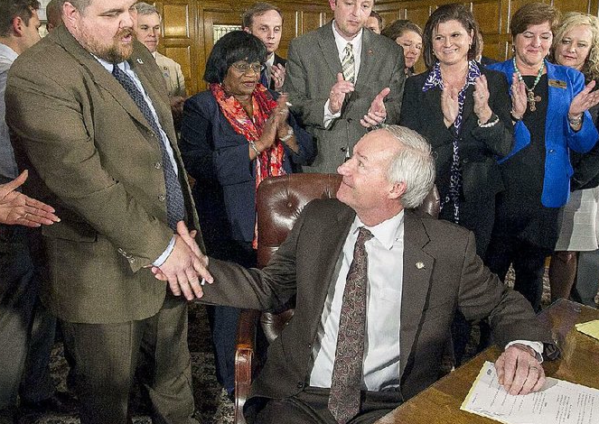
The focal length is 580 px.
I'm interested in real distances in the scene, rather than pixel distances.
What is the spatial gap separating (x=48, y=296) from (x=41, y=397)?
39.6 inches

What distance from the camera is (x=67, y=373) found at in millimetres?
2953

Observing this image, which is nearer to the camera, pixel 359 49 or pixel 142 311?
pixel 142 311

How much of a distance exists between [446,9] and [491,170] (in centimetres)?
72

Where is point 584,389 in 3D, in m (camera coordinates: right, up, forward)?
(0.63, -0.39, 1.28)

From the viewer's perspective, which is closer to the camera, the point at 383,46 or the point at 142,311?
the point at 142,311

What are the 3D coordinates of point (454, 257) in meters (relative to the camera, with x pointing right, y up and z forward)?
(0.43, -0.13, 1.60)

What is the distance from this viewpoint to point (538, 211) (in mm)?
2690

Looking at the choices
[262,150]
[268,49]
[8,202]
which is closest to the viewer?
[8,202]

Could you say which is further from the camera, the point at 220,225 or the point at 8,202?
the point at 220,225

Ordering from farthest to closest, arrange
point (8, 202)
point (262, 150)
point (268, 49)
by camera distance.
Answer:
point (268, 49), point (262, 150), point (8, 202)

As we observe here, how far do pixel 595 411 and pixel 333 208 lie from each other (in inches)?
34.2

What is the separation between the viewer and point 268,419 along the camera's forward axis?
61.3 inches

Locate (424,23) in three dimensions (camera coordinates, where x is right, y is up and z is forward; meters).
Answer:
(1.65, 2.50, 7.64)

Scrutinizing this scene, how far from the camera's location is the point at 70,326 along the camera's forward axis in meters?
1.86

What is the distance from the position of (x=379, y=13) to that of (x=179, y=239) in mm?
7347

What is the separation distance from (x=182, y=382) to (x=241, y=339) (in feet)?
2.01

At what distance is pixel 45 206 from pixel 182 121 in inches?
35.8

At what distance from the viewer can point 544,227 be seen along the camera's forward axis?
8.88 ft

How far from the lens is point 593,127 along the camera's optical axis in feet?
8.76

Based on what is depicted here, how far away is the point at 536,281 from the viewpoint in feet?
9.29

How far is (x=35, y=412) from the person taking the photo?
8.45ft

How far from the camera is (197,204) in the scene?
262 centimetres
